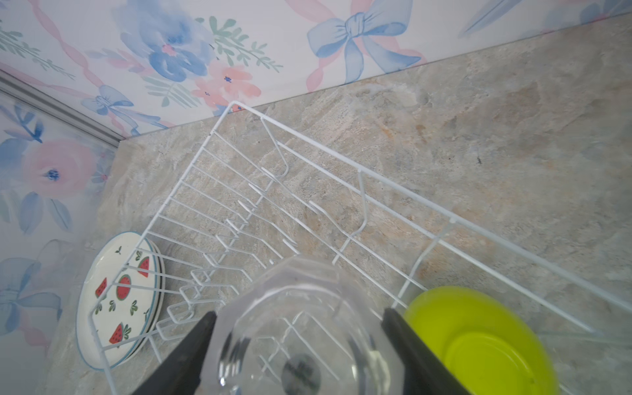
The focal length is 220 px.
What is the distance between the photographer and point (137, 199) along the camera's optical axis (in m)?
0.51

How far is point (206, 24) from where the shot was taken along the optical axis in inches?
13.09

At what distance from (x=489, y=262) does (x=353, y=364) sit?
0.24 meters

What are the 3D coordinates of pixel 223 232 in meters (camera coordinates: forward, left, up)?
(0.388, 0.131, -0.057)

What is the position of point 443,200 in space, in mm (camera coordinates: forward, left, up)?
(272, -179, -4)

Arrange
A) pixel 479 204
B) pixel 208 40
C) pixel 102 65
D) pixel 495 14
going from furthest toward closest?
pixel 102 65, pixel 208 40, pixel 495 14, pixel 479 204

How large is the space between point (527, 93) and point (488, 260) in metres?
0.20

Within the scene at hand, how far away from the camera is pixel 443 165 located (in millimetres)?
285

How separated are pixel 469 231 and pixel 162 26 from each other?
0.50 m

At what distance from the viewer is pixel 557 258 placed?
21.9 centimetres

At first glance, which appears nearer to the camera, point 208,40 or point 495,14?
point 495,14

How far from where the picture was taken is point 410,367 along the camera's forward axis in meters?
0.06

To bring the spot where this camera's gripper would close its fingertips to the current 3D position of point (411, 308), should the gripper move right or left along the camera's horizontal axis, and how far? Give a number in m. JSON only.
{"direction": "right", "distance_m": 0.113}

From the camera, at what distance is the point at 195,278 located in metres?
0.37

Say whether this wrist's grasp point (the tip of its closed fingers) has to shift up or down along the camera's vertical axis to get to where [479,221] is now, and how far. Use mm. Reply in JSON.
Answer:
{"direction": "up", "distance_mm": 26}

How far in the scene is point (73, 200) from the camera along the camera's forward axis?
56.7 cm

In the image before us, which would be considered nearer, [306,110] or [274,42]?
[274,42]

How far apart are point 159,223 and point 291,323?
0.46m

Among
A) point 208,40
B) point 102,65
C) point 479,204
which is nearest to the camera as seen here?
point 479,204

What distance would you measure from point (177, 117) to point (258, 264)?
411 mm

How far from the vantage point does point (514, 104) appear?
27.4 centimetres

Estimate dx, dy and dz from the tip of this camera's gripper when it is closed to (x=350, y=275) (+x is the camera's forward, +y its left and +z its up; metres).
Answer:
(0.194, -0.068, -0.044)

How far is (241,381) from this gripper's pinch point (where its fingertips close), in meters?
0.03

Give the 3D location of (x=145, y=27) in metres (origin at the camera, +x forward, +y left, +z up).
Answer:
(0.345, 0.239, 0.250)

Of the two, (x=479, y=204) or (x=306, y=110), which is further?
(x=306, y=110)

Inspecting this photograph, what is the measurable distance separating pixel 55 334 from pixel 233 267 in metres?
0.48

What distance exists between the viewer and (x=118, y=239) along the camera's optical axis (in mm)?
426
